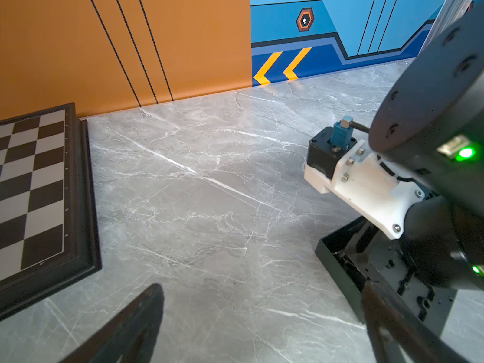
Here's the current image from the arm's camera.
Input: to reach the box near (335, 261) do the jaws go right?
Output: Yes.
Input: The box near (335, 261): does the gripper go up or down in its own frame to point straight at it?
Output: down
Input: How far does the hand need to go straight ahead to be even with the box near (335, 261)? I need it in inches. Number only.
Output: 3.6
